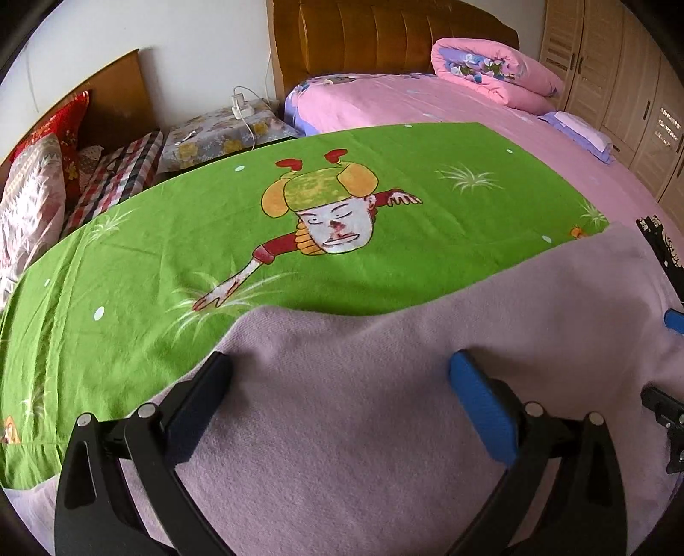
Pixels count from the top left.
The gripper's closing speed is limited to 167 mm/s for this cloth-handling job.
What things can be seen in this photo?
In view are a mauve cloth, a green sheet with a cartoon print, a bed with a pink sheet and a rolled quilt, pillows, wooden headboards, a small covered table with a white plug and cable, a wardrobe and black and blue gripper fingers.

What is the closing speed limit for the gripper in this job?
The gripper's closing speed is limited to 167 mm/s.

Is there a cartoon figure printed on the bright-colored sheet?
Yes, there is

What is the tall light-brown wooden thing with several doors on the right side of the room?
A wardrobe

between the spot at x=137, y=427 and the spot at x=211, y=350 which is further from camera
The spot at x=211, y=350

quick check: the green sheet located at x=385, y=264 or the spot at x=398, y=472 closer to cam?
The spot at x=398, y=472

